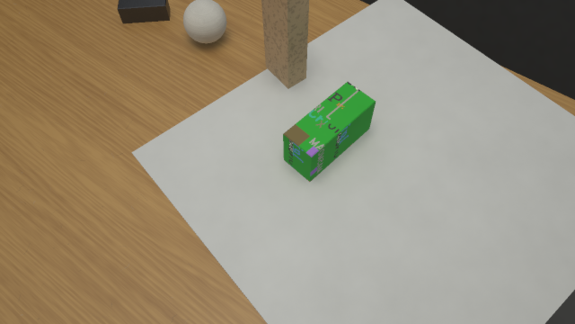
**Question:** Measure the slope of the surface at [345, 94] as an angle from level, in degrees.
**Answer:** 0

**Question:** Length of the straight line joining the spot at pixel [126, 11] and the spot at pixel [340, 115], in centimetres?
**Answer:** 30.4

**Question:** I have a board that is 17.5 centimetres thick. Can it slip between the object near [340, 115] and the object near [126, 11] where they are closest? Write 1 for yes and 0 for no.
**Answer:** 1

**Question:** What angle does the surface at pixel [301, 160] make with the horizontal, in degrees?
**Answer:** 90

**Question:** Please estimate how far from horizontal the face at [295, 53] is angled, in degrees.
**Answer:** 90

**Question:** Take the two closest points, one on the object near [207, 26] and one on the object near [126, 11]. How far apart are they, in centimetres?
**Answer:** 3.3

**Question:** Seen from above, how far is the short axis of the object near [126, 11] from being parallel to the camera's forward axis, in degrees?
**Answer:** 5

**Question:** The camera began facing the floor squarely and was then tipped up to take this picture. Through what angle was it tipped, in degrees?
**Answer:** 32

